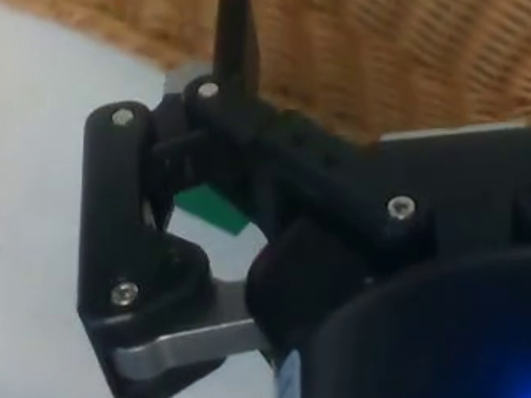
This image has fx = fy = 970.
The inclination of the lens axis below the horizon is 51°.
